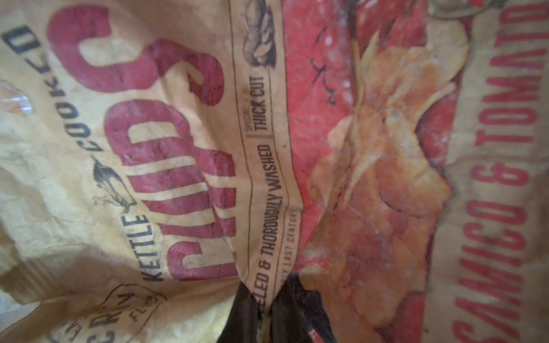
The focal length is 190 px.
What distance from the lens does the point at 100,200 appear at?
80mm

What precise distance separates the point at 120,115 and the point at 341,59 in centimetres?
8.0

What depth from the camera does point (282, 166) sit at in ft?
0.254

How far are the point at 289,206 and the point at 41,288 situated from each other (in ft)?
0.413

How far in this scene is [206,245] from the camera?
8.5 cm

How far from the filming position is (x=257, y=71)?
71mm

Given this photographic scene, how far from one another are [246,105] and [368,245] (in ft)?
0.232

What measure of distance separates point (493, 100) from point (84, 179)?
0.148m

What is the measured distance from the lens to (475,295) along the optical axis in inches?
2.83

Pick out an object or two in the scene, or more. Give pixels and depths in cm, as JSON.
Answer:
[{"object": "tan-orange bag", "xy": [177, 149], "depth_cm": 7.4}]

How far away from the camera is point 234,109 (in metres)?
0.073

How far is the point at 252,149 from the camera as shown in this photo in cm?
7.6

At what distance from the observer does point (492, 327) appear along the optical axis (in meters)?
0.071

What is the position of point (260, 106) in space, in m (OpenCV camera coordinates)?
(-0.002, -0.022, 0.073)

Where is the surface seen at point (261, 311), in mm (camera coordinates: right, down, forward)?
(-2, 49, 70)
